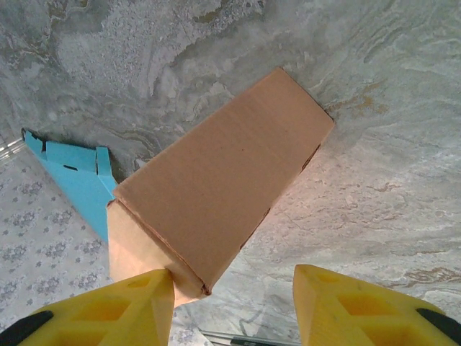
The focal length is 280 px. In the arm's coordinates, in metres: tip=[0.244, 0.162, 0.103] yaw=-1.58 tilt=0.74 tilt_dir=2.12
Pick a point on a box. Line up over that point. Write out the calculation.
Box: at (223, 180)
Going straight down, the gripper lands at: (340, 139)
Gap right in the picture ≈ -0.019 m
Gap up in the picture ≈ 0.019 m (measured parallel to the ground, though from here the point appears below the landing spot)
Picture right, in the arm's axes = (cos(yaw), sin(yaw)) = (cos(-1.58), sin(-1.58)) = (-0.009, -1.000)
Picture up, in the arm's axes = (-sin(yaw), cos(yaw)) = (1.000, -0.009)
Move = gap right × picture right + gap up × picture up = -0.019 × (-0.009, -1.000) + 0.019 × (1.000, -0.009) = (0.019, 0.019) m
New position = tip + move = (0.244, 0.162) + (0.019, 0.019) = (0.263, 0.181) m
Distance to move = √(0.019² + 0.019²) = 0.027 m
Lined up before moving (within 0.02 m)? 0.027 ≥ 0.02, so no
